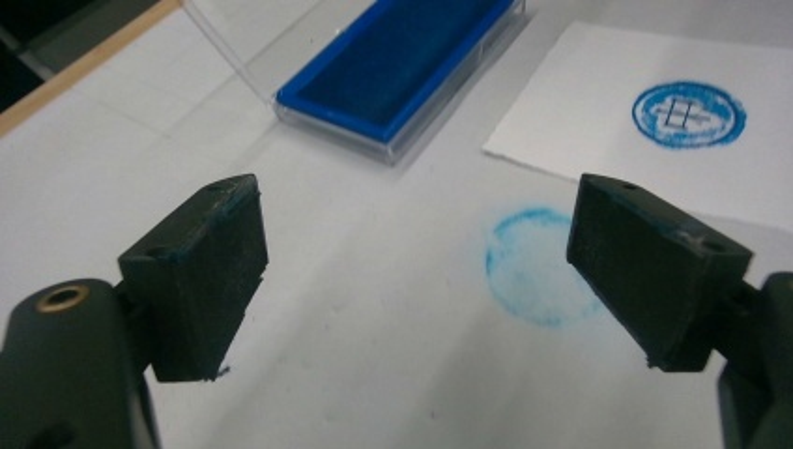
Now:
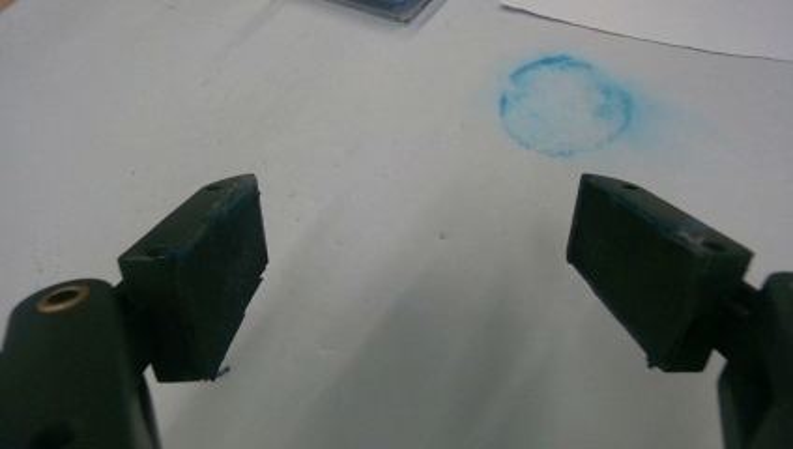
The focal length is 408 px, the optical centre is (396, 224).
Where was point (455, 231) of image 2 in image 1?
[445, 410]
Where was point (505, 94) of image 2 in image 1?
[491, 250]
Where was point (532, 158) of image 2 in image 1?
[519, 325]
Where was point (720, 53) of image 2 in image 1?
[693, 213]
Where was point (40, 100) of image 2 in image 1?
[34, 233]
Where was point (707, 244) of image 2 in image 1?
on the gripper
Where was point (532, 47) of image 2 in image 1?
[514, 198]
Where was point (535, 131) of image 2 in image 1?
[521, 295]
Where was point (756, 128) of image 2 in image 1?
hidden
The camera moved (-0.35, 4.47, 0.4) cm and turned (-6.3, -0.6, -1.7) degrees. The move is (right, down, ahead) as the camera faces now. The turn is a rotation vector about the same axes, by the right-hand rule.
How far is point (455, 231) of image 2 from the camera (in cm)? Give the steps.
Match in image 1: (445, 410)
Lens distortion: small
Corrected for the turn = (445, 410) rotated by (6.3, 0.6, 1.7) degrees = (443, 360)
Parallax in y = 360 - 231 = 129 px
Pixels from centre = 360 - 224 = 136 px
Depth = (focal length * move down - pixels from centre * move ahead) / parallax = (408 * 4.47 - 136 * 0.4) / 129 = (1823.76 - 54.4) / 129 = 1769.36 / 129 = 13.7 cm
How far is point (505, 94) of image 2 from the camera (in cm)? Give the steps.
Match in image 1: (491, 250)
Lens distortion: small
Corrected for the turn = (491, 250) rotated by (6.3, 0.6, 1.7) degrees = (495, 208)
Parallax in y = 208 - 94 = 114 px
Pixels from centre = 208 - 224 = -16 px
Depth = (focal length * move down - pixels from centre * move ahead) / parallax = (408 * 4.47 - (-16) * 0.4) / 114 = (1823.76 - (-6.4)) / 114 = 1830.16 / 114 = 16.1 cm
